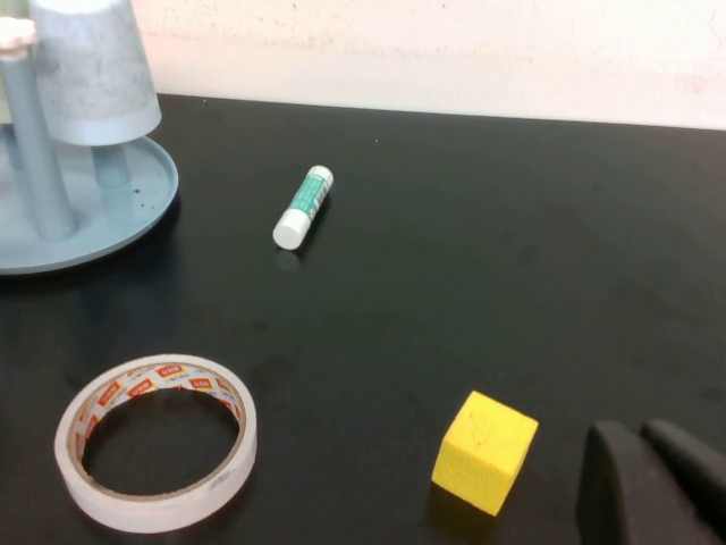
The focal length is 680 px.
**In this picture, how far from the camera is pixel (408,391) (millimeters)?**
Maybe 406 millimeters.

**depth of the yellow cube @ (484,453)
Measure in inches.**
Maybe 13.1 inches.

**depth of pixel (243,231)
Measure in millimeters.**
I'd estimate 508 millimeters.

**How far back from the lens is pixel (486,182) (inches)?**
Maybe 23.1 inches.

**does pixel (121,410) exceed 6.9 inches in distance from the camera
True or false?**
true

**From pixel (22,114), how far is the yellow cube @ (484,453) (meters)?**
Straight line: 0.332 meters.

